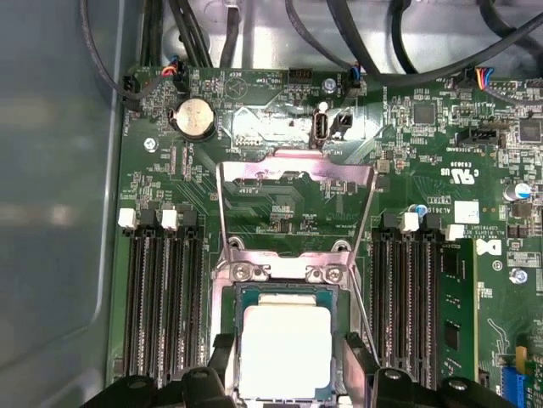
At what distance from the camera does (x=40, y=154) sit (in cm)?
12.1

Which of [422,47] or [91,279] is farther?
[422,47]

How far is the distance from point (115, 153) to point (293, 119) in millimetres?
96

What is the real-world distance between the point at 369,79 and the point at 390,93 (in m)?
0.01

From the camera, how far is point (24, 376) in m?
0.12

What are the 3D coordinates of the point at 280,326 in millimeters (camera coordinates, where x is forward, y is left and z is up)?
(163, -5, -58)

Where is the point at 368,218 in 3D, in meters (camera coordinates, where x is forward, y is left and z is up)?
(0.175, -0.051, -0.006)

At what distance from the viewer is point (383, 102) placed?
18.2cm

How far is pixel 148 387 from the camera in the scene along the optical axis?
0.322ft

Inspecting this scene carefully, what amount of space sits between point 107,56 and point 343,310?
17.4 centimetres

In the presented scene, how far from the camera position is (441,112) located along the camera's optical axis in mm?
182

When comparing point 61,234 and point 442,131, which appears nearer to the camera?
point 61,234

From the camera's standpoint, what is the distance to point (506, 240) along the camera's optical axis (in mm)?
176

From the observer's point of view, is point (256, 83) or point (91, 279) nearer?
point (91, 279)

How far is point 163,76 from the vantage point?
16.5 cm

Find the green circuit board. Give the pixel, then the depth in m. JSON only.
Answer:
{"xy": [289, 205], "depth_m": 0.177}

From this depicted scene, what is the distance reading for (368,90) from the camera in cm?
18.3

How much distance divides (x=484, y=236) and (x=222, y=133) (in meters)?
0.15
